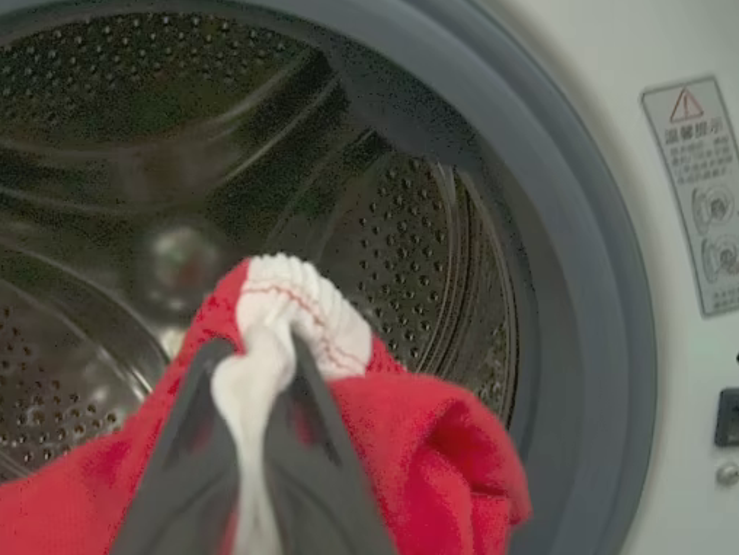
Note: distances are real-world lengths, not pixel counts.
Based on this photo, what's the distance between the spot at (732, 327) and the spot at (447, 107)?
12.1 centimeters
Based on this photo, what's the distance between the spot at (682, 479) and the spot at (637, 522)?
2.2 centimeters
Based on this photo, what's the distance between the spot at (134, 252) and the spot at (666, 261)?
38.3 centimeters
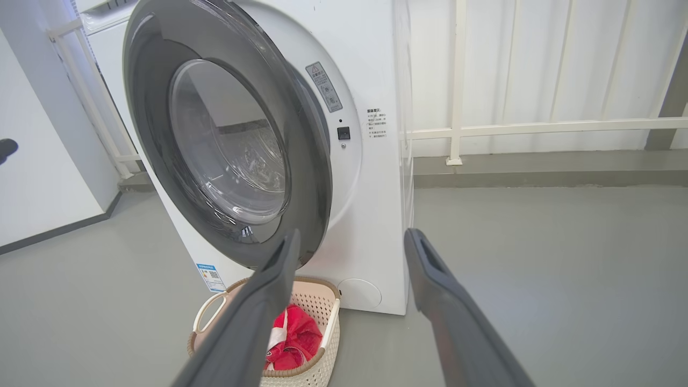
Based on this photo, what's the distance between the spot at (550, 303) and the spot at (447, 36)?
95.8 centimeters
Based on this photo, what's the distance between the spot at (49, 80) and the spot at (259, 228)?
181.7 centimeters
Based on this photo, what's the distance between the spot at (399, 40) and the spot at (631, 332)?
72.0 centimeters
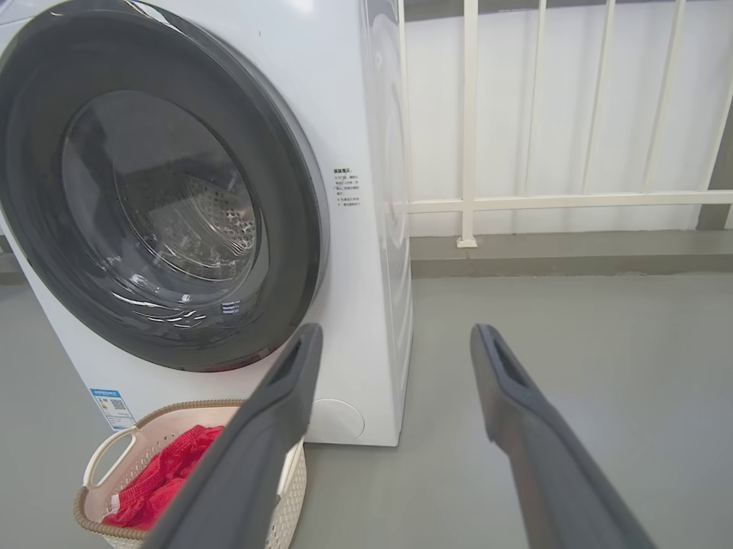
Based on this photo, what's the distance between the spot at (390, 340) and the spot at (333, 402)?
14.7 centimeters
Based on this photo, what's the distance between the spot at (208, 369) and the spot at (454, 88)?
101.3 centimeters
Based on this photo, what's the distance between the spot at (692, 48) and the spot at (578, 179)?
45.5 centimeters
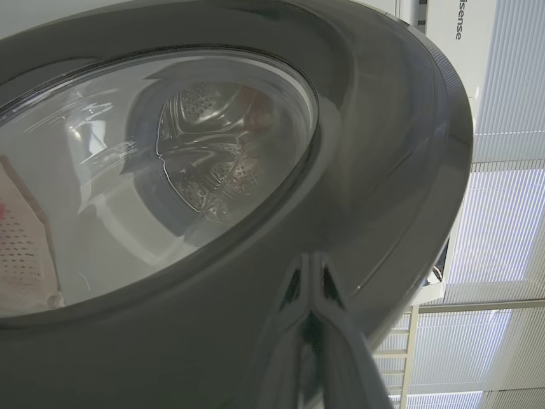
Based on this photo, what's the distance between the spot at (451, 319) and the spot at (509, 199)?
81.9 centimeters
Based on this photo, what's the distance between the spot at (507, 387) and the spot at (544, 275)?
99.2 centimeters
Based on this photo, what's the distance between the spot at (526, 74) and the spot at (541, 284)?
100.1 centimeters
